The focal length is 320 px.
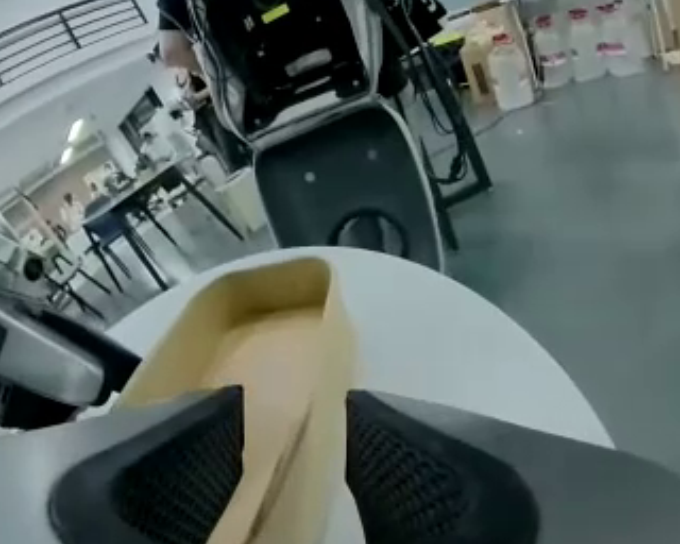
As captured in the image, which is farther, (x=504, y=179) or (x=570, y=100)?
(x=570, y=100)

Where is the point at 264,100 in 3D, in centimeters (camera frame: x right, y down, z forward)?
(-14.1, -33.3, 55.9)

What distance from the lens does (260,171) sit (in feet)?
1.959

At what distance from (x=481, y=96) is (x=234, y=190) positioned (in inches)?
82.75

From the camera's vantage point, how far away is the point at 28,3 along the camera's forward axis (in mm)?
2352

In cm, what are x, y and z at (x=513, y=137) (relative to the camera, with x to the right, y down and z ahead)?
(107.7, -79.1, 177.7)

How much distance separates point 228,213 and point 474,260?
1.683 meters

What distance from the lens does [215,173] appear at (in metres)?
2.029

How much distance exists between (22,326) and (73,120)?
21.676 ft

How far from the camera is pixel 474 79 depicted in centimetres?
227.9

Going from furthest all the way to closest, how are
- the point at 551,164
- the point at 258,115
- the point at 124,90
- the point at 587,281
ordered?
1. the point at 124,90
2. the point at 551,164
3. the point at 587,281
4. the point at 258,115

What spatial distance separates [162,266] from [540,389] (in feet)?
9.780

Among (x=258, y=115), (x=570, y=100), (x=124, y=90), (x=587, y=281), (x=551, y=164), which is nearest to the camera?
(x=258, y=115)

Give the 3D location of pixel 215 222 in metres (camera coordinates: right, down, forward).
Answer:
(-1.184, -0.468, 2.894)

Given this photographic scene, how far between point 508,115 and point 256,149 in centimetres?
216.5

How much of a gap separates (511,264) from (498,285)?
0.358 feet

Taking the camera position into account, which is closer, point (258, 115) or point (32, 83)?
point (258, 115)

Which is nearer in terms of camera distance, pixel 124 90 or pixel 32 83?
pixel 32 83

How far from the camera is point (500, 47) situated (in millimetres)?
1908

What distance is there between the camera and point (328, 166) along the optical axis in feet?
1.941

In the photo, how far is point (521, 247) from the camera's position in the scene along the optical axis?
1144 mm

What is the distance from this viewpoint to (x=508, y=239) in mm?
1204

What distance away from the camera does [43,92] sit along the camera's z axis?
2831 millimetres
